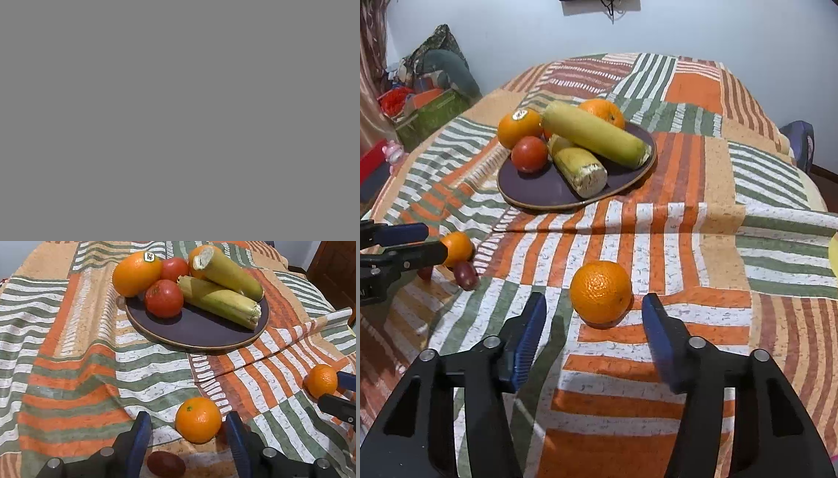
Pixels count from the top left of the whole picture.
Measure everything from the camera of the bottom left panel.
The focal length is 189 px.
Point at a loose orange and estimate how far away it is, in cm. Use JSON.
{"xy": [198, 420], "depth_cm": 12.8}
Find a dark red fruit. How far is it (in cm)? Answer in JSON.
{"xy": [166, 464], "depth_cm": 11.7}
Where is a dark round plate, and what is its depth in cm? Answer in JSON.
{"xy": [198, 331], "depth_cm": 21.4}
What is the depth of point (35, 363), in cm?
15.8
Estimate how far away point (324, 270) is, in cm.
146.9
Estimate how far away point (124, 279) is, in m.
0.18
